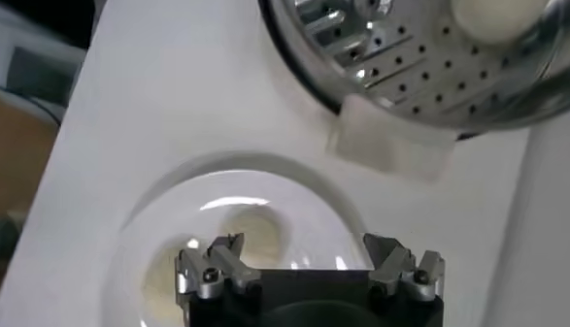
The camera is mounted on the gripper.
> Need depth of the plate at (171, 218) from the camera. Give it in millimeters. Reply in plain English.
The z-distance from the camera to the plate at (171, 218) is 380 mm.
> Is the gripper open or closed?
The gripper is open, with its two fingers spread apart.
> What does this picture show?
A robot gripper is over a white plate holding pale round items on a white table, with a metal steamer holding another pale round item nearby.
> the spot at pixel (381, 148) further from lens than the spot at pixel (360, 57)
No
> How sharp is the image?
Somewhat blurry
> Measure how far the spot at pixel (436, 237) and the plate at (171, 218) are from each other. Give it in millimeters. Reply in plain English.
Going straight from the spot at pixel (436, 237) to the plate at (171, 218) covers 345 mm.
